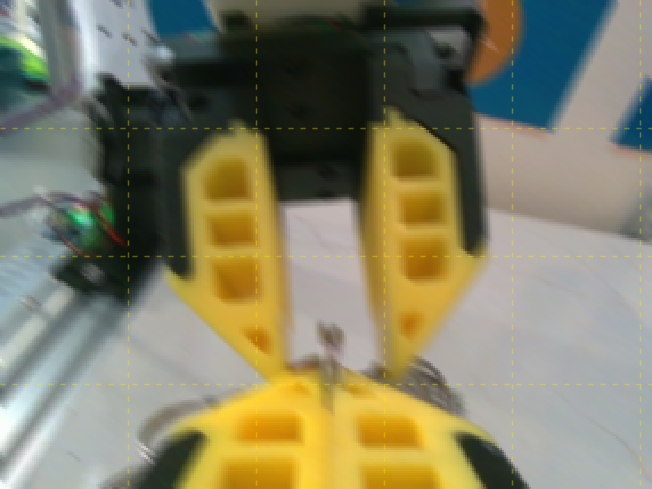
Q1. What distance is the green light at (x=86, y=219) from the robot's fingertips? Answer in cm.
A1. 38.1

